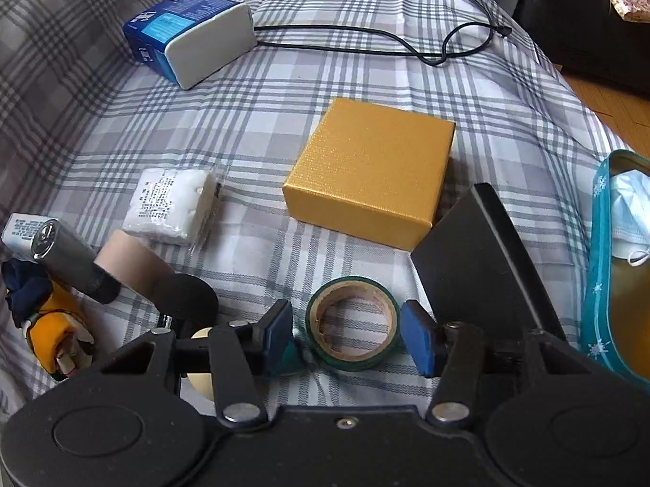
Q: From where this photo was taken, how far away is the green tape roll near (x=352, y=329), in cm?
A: 18.9 cm.
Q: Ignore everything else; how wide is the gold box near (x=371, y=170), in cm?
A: 8.5 cm.
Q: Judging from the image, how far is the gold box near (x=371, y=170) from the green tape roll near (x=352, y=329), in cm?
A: 9.0 cm.
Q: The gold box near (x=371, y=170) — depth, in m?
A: 0.201 m.
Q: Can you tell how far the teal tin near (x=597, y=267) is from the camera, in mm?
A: 192 mm.
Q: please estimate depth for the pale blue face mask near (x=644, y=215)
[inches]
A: 7.9 in.
